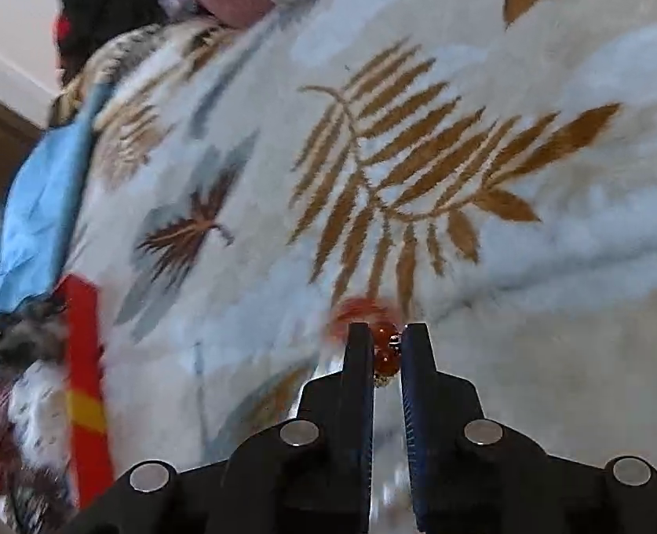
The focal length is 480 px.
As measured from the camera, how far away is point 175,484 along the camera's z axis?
72 mm

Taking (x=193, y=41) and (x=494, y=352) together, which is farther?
(x=193, y=41)

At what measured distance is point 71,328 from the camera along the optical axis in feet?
1.087

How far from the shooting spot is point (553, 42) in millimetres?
172

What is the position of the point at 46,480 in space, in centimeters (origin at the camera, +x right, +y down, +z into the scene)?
(-20.3, 15.6, 27.8)

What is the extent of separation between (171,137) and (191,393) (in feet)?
0.858

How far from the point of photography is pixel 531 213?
0.155m

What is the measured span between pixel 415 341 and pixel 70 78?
2.674 feet

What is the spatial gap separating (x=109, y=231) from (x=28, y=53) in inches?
36.21

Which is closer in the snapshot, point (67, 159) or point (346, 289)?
point (346, 289)

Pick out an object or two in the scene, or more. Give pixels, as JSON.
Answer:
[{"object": "red bead bracelet", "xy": [383, 347]}]

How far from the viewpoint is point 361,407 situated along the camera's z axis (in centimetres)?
9.3

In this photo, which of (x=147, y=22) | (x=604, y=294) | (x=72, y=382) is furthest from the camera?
(x=147, y=22)

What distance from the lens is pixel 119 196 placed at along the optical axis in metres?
0.444

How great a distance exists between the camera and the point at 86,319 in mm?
354

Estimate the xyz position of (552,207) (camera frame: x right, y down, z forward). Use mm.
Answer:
(76, -19, 151)

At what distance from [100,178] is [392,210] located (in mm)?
420

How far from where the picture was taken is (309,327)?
8.26 inches
